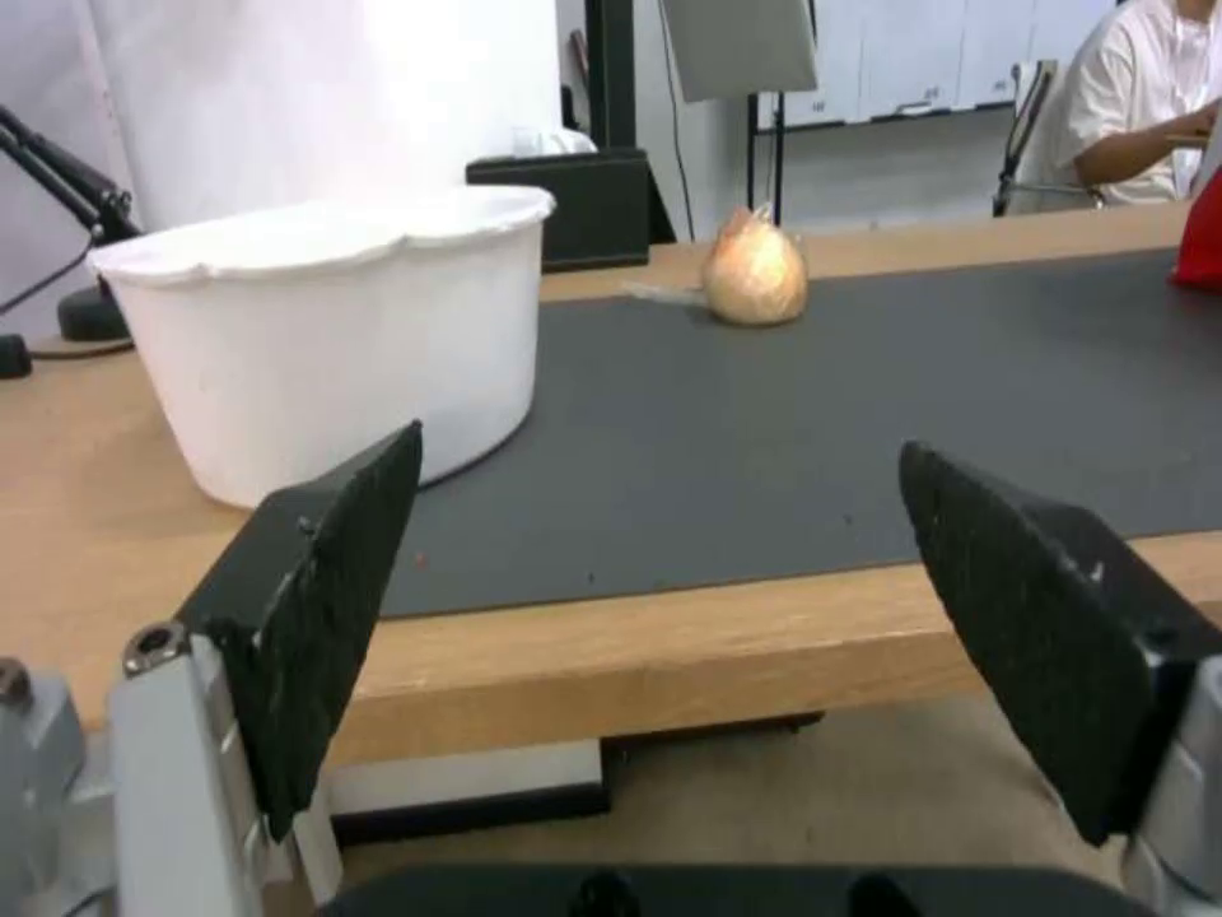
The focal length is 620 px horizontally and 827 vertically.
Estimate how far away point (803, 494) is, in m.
0.289
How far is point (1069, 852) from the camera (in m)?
1.027
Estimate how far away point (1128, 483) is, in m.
0.283
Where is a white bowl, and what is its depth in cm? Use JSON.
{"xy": [299, 333], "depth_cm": 25.8}
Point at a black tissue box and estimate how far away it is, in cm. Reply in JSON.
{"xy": [596, 227], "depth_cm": 70.0}
